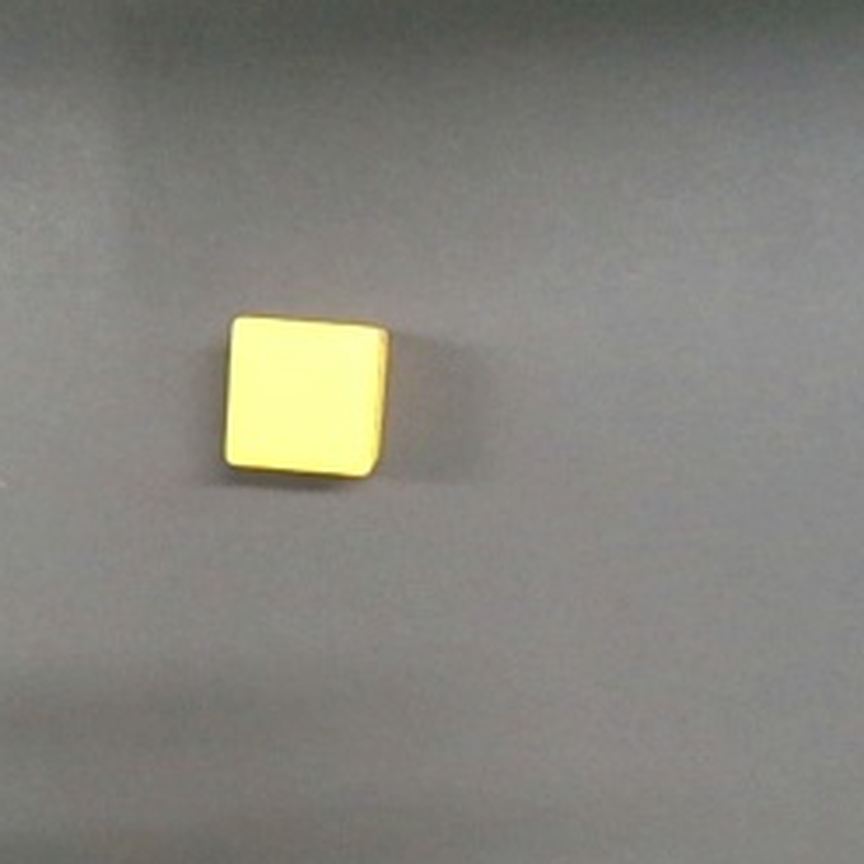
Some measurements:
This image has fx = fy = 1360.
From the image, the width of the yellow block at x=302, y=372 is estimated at 0.053 metres.
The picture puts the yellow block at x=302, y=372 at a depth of 0.456 metres.
